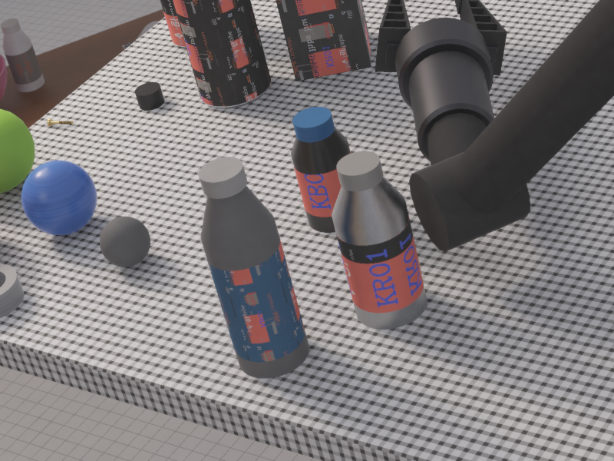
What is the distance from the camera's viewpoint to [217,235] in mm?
1086

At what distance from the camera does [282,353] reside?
3.724 feet

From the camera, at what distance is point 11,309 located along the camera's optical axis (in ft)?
4.20

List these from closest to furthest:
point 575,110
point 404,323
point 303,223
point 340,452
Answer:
point 575,110 < point 340,452 < point 404,323 < point 303,223

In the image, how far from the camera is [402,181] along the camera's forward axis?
1315 mm

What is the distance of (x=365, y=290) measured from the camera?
114.7 cm

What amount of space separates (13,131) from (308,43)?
27.2 centimetres

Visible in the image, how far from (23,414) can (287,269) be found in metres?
1.44

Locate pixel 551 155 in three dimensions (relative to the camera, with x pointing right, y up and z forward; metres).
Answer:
(0.159, 0.049, 1.070)

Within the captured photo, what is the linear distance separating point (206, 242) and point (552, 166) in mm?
328

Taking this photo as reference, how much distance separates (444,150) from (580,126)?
0.533 ft

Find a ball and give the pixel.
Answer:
(124, 241)

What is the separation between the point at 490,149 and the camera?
1086 mm

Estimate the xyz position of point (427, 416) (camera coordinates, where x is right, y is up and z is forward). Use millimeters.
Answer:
(79, -122, 1077)

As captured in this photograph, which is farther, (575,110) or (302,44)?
(302,44)

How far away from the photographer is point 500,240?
4.007ft

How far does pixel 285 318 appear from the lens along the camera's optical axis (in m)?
1.12

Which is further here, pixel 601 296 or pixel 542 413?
pixel 601 296
